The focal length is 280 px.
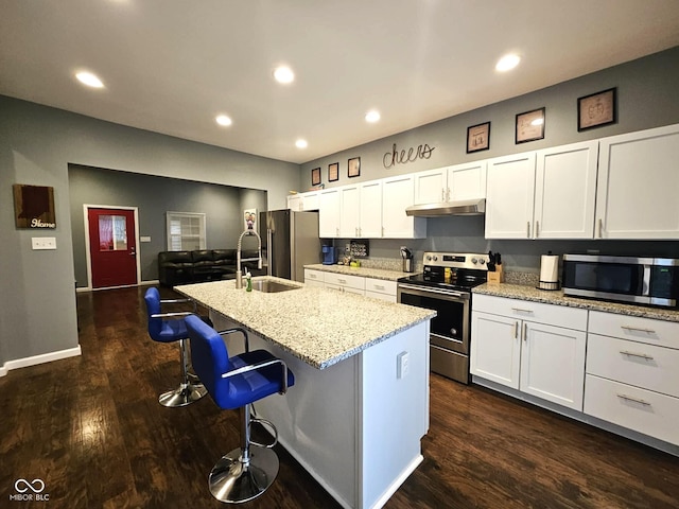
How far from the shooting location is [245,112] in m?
3.00

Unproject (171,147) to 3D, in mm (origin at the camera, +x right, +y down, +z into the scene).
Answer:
(-2192, -1390, 3693)

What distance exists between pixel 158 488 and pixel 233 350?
93 cm

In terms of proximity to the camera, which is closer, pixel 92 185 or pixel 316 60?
pixel 316 60

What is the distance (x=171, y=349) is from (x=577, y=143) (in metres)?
4.46

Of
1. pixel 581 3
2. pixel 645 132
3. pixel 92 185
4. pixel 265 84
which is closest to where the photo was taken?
pixel 581 3

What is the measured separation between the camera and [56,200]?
9.78ft

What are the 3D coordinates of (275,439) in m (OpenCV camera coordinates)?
(-0.42, 1.21, 1.85)

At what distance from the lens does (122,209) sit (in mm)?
6922

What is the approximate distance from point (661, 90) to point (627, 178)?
0.76 meters

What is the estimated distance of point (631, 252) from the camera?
2176 millimetres

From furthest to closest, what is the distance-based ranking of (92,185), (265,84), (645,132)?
(92,185) > (265,84) > (645,132)

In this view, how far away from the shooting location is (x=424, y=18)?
5.59ft

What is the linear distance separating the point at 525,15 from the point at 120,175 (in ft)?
27.0

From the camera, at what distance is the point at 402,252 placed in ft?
11.7

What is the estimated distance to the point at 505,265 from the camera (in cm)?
280

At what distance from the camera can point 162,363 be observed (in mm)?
3000

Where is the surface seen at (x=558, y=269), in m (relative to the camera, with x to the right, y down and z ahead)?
(1.87, 0.13, 2.42)

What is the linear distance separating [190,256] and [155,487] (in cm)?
658

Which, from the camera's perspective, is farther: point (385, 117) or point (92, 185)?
point (92, 185)

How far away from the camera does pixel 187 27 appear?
178cm

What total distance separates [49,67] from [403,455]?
3.70 metres
